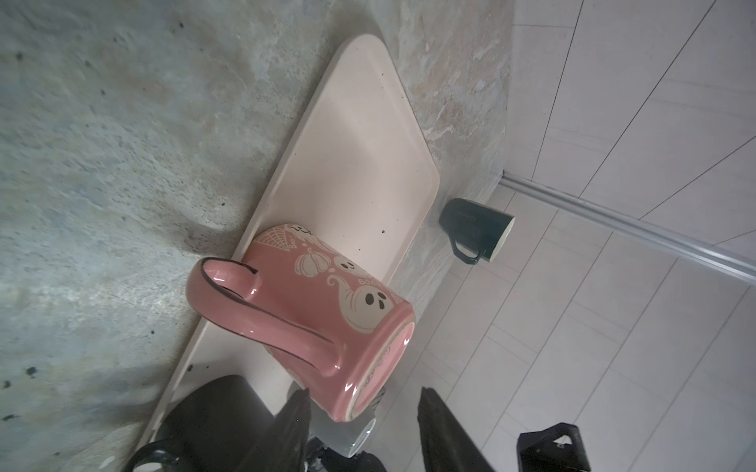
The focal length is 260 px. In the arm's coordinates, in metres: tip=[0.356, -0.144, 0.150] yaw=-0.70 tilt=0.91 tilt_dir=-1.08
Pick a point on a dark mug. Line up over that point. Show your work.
Dark mug: pixel (477, 228)
Going straight down, the gripper lands at: (182, 232)
Error right in the picture ≈ 0.376 m
Error up in the picture ≈ -0.190 m
Picture right, in the arm's axes = (cos(yaw), sin(yaw)) = (cos(-0.70), sin(-0.70)) = (0.765, -0.644)
Picture up, in the arm's axes = (-sin(yaw), cos(yaw)) = (0.644, 0.765)
Move = error right × picture right + error up × picture up = 0.376 × (0.765, -0.644) + (-0.190) × (0.644, 0.765) = (0.165, -0.387) m
Target = tip + move = (0.356, -0.144) + (0.165, -0.387) = (0.521, -0.531) m
Length of the move = √(0.165² + (-0.387)²) = 0.421 m
Lined up before moving (within 0.02 m)? 0.421 ≥ 0.02, so no
